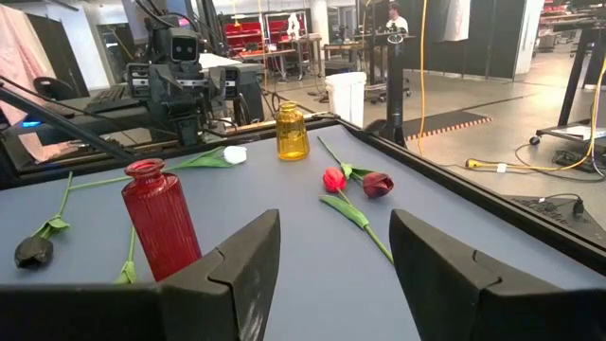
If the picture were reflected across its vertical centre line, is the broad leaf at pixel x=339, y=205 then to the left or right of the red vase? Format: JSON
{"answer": "left"}
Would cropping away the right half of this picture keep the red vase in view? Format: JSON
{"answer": "yes"}
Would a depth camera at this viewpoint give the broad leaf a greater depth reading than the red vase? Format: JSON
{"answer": "yes"}
